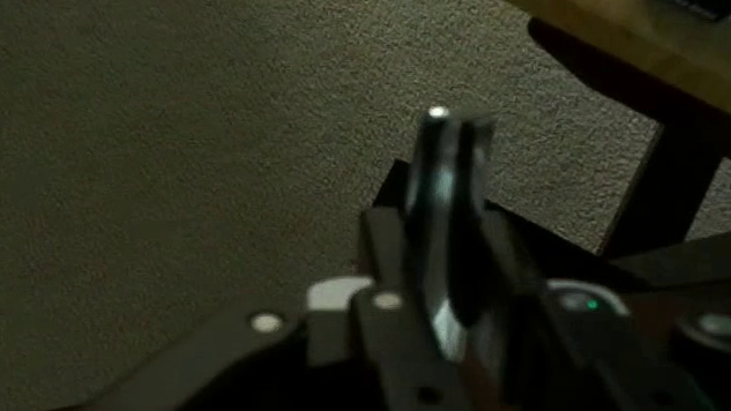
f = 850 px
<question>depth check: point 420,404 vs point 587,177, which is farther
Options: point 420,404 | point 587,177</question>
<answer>point 587,177</answer>
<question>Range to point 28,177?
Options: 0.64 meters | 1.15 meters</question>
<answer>1.15 meters</answer>
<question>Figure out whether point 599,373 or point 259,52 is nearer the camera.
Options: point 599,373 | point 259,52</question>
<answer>point 599,373</answer>
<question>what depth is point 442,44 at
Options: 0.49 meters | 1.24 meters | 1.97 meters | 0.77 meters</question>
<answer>1.24 meters</answer>
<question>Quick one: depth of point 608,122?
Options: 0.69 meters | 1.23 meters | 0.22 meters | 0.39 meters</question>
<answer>1.23 meters</answer>
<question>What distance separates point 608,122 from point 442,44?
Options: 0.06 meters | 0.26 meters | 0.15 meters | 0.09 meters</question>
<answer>0.26 meters</answer>
